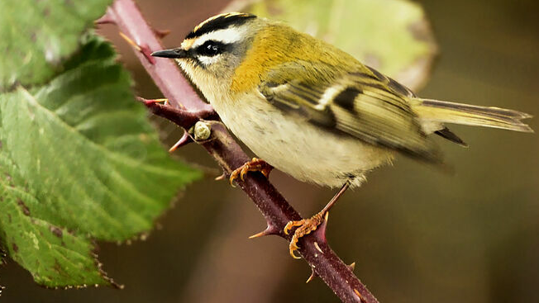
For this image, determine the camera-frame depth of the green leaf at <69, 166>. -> 266 mm
